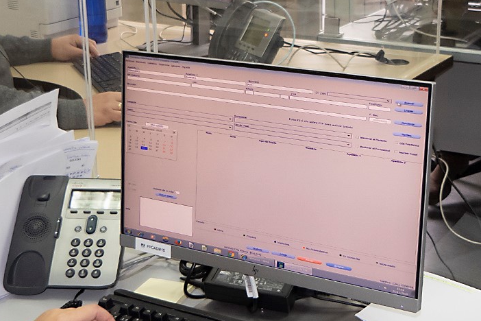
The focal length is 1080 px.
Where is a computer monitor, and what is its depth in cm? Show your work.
Location: (277, 172)
Edge pixels: (124, 131), (423, 213)
Apparent size = sqrt((423 - 124)^2 + (213 - 131)^2) = 310 px
True size: about 45.9 cm
Distance from the camera = focal length * true size / apparent size = 1080 * 45.9 / 310 = 159.9 cm
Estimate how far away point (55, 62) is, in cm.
238.0
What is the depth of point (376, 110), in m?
1.499
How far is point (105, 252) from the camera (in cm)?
181.7
